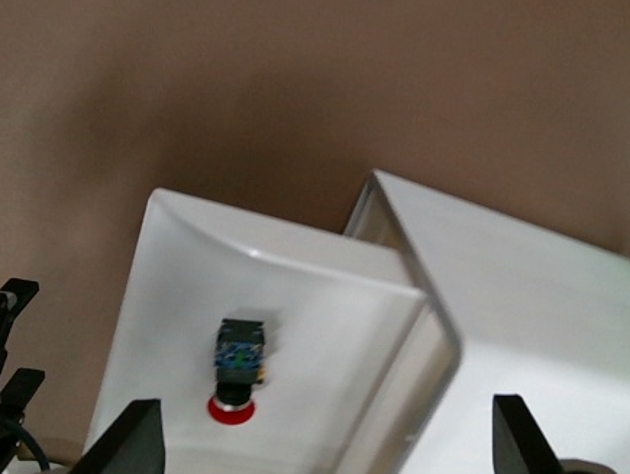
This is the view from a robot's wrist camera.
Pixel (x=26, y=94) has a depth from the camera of 50 cm.
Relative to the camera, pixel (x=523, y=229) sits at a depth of 59 cm.
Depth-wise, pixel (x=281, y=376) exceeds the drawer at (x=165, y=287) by 7 cm.
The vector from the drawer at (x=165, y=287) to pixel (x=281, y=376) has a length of 14 cm.
